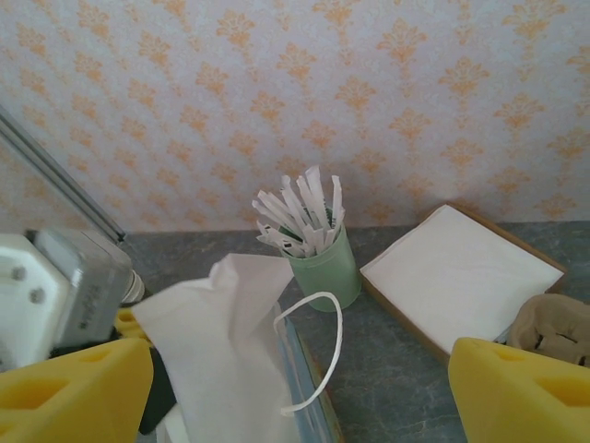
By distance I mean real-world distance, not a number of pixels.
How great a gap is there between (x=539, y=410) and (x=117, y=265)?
15.7 cm

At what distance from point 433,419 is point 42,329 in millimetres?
480

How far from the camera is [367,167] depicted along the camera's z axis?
2.027 feet

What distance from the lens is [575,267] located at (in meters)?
0.542

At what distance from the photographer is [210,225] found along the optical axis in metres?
0.859

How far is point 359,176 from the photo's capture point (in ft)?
2.093

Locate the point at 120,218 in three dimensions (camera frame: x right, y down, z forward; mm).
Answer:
(-465, -1, 935)

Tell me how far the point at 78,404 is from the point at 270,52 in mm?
514

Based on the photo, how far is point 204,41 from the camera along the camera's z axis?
0.515m

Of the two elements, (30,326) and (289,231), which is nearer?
(30,326)

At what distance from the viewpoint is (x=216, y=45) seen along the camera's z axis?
51.6 cm

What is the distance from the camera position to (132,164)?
0.761 metres

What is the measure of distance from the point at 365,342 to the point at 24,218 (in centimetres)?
76.4

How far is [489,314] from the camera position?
19.10 inches

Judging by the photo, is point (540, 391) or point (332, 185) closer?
point (540, 391)

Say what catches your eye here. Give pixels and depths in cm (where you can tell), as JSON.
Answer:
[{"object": "white handle", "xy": [339, 337]}, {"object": "napkin box", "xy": [461, 271], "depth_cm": 54.1}]

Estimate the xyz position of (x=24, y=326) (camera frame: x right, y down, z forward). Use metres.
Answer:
(-0.109, 0.043, 0.142)

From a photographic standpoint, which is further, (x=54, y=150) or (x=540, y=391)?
(x=54, y=150)
